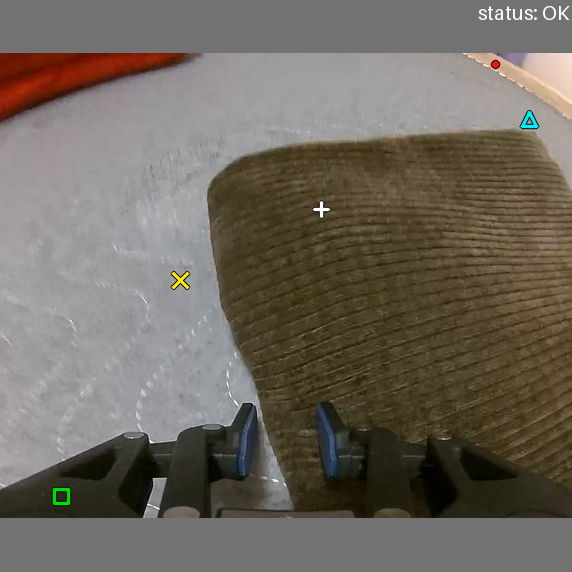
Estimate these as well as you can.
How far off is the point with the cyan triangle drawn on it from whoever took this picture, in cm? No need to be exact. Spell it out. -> fifty-five centimetres
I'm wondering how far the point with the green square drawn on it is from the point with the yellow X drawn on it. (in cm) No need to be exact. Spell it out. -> nineteen centimetres
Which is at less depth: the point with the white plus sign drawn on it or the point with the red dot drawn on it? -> the point with the white plus sign drawn on it
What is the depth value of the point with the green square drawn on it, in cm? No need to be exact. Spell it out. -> six centimetres
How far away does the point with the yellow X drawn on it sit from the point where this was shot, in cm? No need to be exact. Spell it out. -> twenty-four centimetres
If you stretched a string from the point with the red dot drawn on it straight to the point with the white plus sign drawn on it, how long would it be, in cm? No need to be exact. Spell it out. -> one hundred four centimetres
